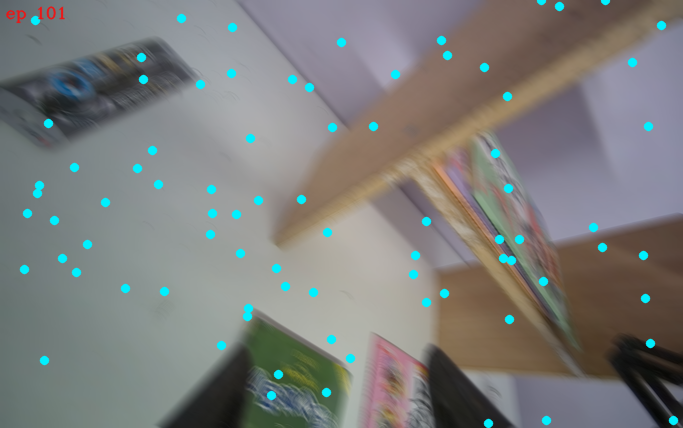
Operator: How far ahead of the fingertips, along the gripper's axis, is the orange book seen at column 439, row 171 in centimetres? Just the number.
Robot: 11
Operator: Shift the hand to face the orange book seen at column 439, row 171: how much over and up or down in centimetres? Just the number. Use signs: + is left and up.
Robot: -7, +4
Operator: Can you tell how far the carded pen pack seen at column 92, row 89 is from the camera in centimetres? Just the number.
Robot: 23
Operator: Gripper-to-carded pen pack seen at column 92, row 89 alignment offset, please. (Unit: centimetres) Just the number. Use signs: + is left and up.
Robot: +24, +9
